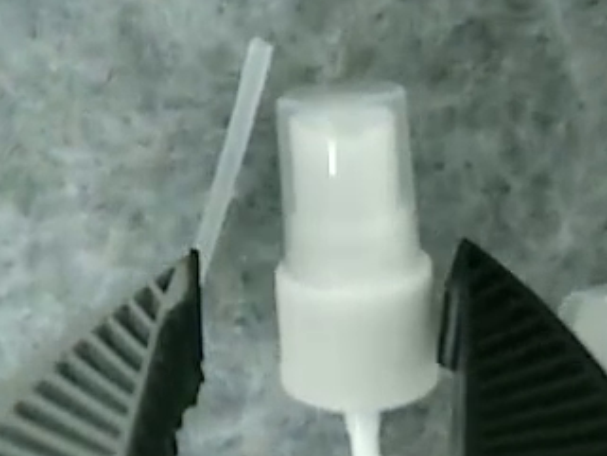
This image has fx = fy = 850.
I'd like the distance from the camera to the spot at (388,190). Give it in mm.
118 mm.

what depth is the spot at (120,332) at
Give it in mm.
109 mm.

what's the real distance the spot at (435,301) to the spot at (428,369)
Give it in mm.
10 mm.

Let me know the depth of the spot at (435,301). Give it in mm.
129 mm.

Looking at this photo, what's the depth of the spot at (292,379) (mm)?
128 mm.

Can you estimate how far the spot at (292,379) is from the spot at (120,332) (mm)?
30 mm.

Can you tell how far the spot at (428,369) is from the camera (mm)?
128 mm.

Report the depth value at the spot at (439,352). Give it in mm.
127 mm.

